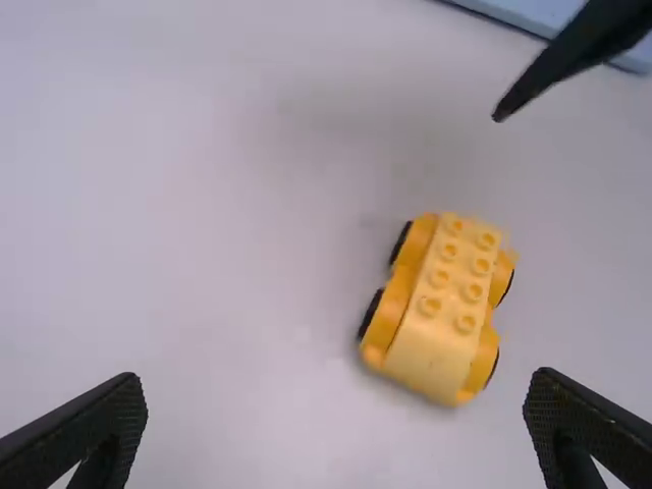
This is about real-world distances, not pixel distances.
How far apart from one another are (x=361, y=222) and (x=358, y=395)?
100 mm

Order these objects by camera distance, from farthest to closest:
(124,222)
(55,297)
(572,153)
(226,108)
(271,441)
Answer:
(572,153), (226,108), (124,222), (55,297), (271,441)

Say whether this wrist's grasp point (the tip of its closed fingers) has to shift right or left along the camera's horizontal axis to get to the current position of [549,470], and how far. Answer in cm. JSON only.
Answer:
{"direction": "right", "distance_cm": 4.6}

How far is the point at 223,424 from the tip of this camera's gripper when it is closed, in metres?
0.093

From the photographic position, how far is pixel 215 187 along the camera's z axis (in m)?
0.236

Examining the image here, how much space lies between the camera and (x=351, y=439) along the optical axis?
16.9 cm

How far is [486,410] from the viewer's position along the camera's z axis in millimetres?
185

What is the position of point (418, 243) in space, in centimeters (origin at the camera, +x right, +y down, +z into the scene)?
(4.0, -0.2, 19.2)

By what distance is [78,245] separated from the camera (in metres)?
0.201

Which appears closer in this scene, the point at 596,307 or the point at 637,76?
the point at 596,307

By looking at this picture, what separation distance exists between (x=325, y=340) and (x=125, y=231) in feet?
0.394

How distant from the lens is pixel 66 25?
0.306 meters

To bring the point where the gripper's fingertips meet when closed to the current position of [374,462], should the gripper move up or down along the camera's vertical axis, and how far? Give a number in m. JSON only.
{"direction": "down", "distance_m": 0.055}

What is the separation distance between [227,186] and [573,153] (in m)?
0.264

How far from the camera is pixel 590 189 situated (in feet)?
0.941

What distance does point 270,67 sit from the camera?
12.31 inches

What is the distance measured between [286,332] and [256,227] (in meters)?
0.065

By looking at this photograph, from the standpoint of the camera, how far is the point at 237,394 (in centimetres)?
17.2

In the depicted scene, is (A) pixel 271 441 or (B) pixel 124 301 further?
(B) pixel 124 301

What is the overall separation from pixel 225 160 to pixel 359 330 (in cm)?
13.6

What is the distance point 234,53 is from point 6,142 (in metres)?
0.169

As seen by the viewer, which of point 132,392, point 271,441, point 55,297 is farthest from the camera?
point 55,297

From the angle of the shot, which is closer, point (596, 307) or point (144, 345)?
point (144, 345)

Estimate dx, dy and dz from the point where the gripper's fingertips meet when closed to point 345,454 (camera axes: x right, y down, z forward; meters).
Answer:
(0.004, 0.052, 0.071)

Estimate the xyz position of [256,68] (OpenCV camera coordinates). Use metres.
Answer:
(-0.061, -0.140, 0.309)

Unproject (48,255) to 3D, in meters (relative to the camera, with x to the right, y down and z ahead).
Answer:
(-0.142, 0.003, 0.196)

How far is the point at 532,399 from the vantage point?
0.093 meters
